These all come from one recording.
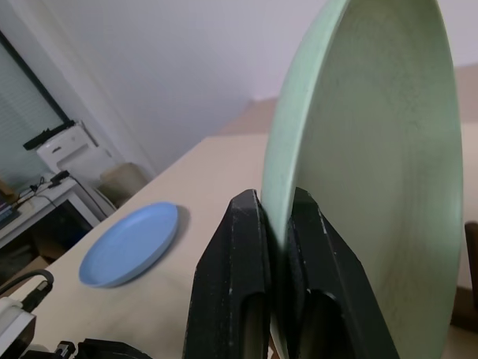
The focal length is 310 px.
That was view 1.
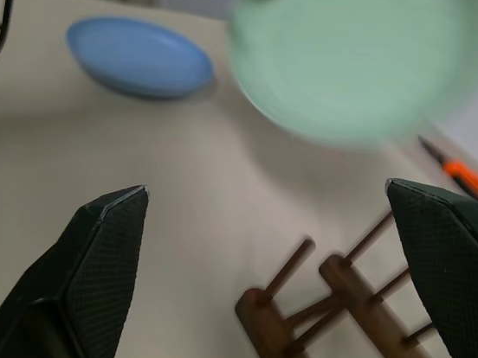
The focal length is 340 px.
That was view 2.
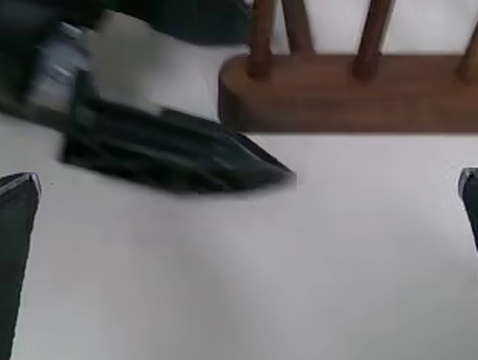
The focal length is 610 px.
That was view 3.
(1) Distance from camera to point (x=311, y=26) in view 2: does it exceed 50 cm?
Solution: no
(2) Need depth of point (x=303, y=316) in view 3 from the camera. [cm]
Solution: 18.5
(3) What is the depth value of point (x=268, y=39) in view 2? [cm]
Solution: 31.6
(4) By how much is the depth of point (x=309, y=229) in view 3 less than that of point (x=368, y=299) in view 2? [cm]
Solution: 5.8
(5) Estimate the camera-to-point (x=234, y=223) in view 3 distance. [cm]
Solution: 20.3
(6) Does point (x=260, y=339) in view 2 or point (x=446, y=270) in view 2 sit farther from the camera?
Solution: point (x=260, y=339) in view 2
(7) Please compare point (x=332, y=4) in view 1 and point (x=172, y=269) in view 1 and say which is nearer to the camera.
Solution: point (x=332, y=4) in view 1
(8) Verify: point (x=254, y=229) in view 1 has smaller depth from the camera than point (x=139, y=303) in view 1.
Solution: yes
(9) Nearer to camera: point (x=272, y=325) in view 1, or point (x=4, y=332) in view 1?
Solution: point (x=272, y=325) in view 1
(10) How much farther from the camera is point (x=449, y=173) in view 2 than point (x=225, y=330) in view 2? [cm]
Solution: 30.8
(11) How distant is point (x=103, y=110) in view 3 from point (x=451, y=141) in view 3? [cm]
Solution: 13.1
